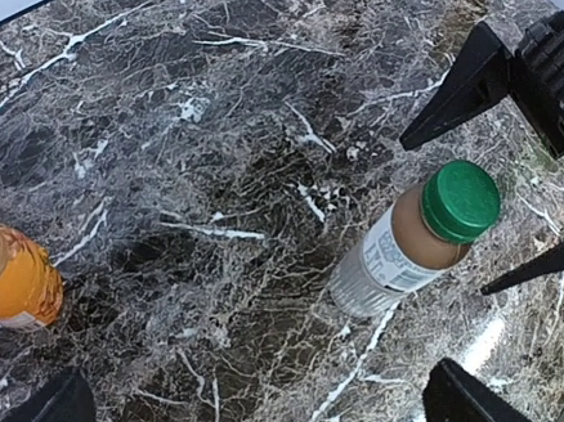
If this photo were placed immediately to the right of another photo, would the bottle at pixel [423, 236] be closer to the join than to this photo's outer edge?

no

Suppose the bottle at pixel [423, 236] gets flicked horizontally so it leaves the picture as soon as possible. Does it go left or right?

right

